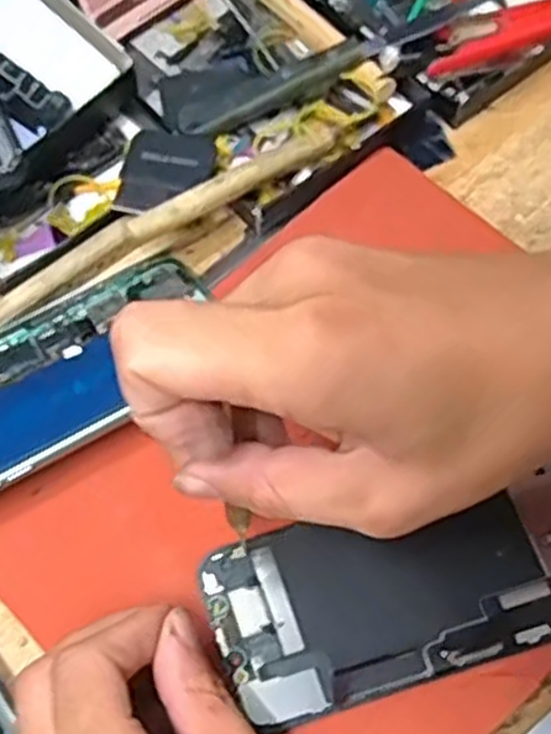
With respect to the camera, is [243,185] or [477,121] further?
[477,121]

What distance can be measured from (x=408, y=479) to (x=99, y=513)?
147 mm

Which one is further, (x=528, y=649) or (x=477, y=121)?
(x=477, y=121)

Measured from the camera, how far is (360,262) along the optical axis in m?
0.231

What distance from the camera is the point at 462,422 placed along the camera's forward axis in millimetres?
225

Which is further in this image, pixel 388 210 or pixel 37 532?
pixel 388 210

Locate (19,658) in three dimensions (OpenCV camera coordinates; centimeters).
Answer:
(-9.7, 10.9, 30.9)

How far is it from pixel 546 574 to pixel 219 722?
133 mm

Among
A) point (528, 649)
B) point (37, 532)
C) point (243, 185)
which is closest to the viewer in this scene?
point (528, 649)

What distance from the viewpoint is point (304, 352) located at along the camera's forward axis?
8.40 inches

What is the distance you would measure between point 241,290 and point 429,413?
58mm

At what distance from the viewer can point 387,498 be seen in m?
0.235

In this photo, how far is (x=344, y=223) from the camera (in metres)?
0.397

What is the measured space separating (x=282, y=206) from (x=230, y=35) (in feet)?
0.340

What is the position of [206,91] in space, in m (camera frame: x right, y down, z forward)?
(-0.033, -0.121, 0.427)

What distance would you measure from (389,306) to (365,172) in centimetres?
19.6

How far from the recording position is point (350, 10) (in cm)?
46.2

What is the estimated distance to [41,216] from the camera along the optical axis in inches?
15.88

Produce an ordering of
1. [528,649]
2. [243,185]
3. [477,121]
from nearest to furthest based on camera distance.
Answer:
1. [528,649]
2. [243,185]
3. [477,121]

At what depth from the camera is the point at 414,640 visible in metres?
0.302

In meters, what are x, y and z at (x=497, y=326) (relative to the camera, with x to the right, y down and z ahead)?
(0.055, -0.009, 0.227)

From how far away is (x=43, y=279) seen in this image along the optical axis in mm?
380

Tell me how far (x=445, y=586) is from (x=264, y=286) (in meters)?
0.143
